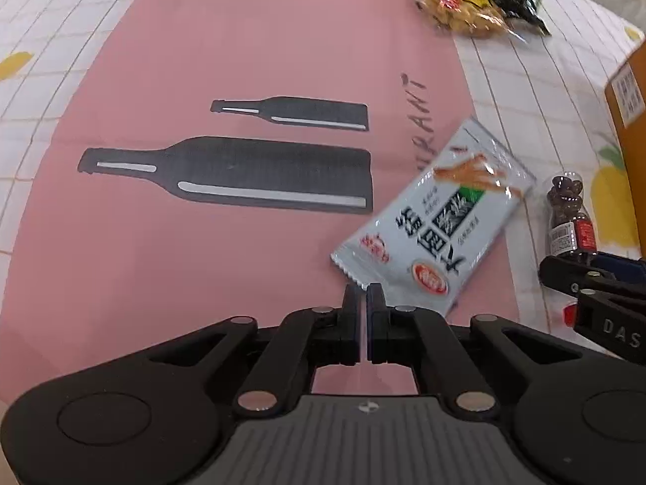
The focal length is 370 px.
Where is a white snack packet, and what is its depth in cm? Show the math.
Location: (425, 244)
Edges: (404, 190), (478, 262)
Span in the image = √((478 - 404)² + (262 - 190)²) = 103 px
Physical span ≈ 5.7 cm
Depth = focal length · physical span / span in the image = 370 · 5.7 / 103 = 20.5 cm
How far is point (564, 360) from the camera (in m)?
0.07
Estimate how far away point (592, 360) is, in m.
0.07
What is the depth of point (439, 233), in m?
0.20
